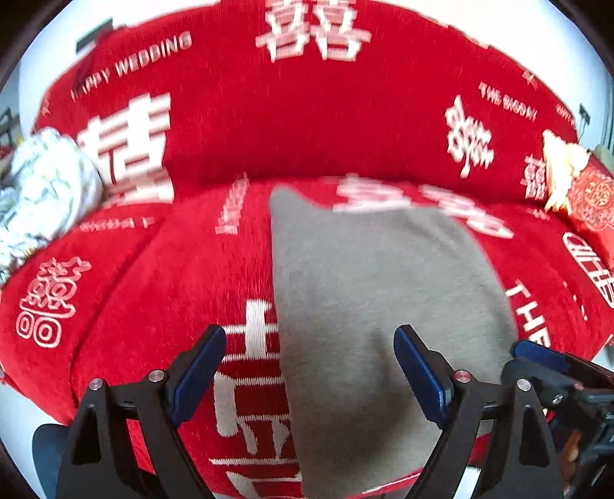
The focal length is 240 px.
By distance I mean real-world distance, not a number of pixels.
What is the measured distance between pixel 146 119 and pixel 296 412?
2.122 ft

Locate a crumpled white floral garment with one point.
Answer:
(42, 192)

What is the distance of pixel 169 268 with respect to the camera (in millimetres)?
250

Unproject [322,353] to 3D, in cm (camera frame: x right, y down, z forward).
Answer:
(0.8, 5.4, 13.2)

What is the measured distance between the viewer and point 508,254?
28.3 centimetres

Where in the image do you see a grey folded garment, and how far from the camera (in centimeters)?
(384, 299), 15.7 centimeters

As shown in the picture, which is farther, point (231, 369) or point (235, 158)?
point (235, 158)

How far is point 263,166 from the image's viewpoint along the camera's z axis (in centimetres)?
47.7

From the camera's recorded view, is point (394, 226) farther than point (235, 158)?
No

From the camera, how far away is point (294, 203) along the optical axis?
0.824ft

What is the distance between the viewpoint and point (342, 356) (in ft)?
0.43

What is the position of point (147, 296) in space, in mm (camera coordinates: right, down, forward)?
(-179, 38, 217)

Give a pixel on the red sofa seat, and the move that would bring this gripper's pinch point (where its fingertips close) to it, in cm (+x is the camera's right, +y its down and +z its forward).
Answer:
[154,292], offset (-17.2, -0.1, 9.1)

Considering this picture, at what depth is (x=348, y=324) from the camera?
145 mm

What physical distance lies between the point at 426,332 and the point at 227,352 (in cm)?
15.3

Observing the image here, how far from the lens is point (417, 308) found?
0.15 metres

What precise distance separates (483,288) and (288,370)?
0.551 feet

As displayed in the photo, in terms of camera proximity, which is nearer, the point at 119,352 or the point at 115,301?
the point at 119,352

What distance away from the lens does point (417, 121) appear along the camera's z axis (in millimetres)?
425

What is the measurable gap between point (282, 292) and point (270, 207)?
12.0 centimetres
